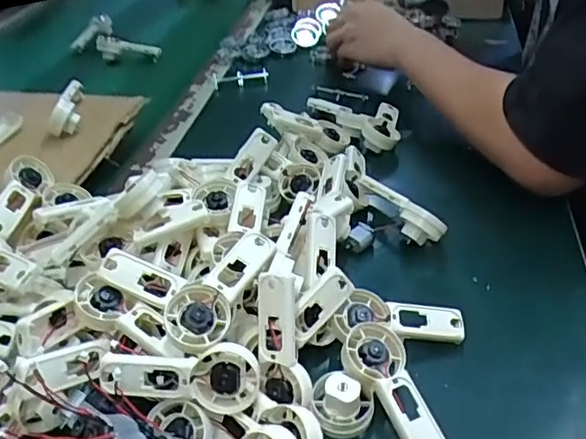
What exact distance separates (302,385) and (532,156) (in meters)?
0.290

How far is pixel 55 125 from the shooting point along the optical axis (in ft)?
1.873

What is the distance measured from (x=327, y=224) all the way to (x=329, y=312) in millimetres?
69

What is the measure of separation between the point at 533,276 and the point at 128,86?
63.7 cm

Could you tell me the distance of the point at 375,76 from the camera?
28.39 inches

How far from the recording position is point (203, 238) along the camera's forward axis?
0.427m

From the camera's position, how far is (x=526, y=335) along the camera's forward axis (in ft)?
1.367

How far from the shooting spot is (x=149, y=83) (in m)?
0.824

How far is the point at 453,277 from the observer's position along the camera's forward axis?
17.67 inches

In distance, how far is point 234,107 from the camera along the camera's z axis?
72.7cm

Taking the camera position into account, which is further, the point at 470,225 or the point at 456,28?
the point at 456,28

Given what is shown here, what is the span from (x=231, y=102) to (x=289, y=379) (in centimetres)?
45.9

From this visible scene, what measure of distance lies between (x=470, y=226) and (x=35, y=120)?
448mm

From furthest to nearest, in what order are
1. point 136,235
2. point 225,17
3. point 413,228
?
point 225,17 → point 413,228 → point 136,235

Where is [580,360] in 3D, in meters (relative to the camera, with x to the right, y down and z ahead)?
(0.205, 0.100, 0.399)

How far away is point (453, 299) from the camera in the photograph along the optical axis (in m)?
0.440

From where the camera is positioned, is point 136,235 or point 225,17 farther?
point 225,17

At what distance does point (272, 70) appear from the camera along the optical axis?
0.729 metres

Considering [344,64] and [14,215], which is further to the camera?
[344,64]

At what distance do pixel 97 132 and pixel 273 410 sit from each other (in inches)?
14.87

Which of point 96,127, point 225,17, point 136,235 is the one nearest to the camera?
point 136,235

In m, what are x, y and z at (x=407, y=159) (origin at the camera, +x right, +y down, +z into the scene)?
(0.116, -0.061, 0.570)

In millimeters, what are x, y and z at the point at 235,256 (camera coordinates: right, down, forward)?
(-38, 24, 371)
